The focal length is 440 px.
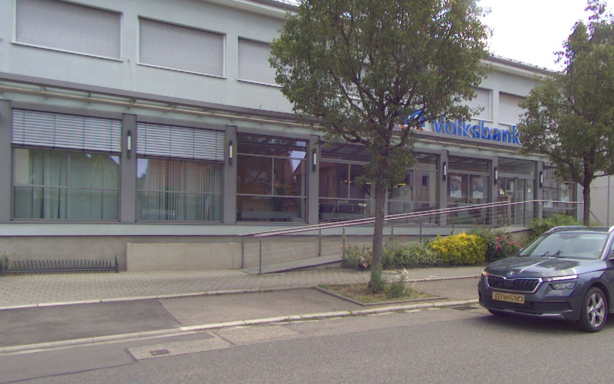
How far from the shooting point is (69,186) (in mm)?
12080

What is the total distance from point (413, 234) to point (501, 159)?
280 inches

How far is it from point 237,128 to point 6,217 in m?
6.57

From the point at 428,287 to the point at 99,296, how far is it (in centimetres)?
705

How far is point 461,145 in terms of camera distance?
18313 mm

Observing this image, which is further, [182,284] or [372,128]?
[372,128]

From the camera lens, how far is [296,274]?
11408mm

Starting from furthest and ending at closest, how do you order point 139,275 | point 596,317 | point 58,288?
point 139,275 > point 58,288 > point 596,317

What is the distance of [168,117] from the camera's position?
13.1m

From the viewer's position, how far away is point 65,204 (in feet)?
39.2

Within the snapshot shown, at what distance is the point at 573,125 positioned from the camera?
39.2ft

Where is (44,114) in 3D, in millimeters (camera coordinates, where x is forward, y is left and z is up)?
(11785, 6817, 1918)

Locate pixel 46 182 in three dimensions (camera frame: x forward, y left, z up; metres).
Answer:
(11.75, 6.81, 0.24)

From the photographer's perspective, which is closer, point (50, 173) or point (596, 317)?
point (596, 317)

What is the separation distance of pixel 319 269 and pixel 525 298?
20.4 feet

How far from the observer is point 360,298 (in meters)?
8.66

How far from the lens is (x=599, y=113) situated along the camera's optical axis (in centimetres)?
1184

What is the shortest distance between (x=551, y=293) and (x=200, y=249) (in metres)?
9.31

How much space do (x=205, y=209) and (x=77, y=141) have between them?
395 centimetres

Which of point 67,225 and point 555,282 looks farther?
point 67,225

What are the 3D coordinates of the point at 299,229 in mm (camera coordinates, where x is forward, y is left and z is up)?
(14913, 256, -1238)

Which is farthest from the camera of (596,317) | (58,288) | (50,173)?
(50,173)

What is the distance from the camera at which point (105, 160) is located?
42.0 feet
